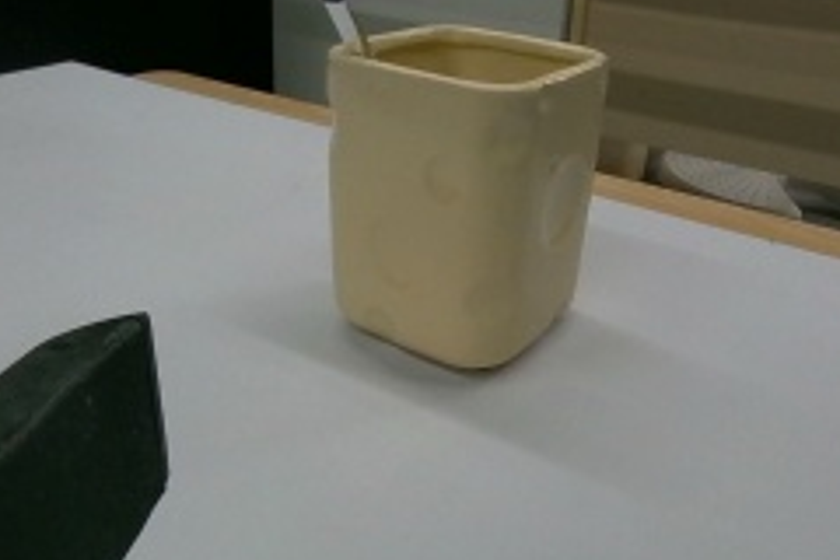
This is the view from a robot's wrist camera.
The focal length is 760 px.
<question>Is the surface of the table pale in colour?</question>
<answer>Yes, it's pale.</answer>
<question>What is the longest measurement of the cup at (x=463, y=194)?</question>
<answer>135mm</answer>
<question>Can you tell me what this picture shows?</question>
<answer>A cream-coloured, square-sided cup with round dents stands on a pale tabletop, with a dark gripper finger at the lower left.</answer>
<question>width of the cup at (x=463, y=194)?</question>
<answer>96mm</answer>
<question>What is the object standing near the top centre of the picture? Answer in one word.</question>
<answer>Cup</answer>
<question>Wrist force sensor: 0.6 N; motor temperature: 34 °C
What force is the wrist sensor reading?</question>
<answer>It reads 0.6 N.</answer>
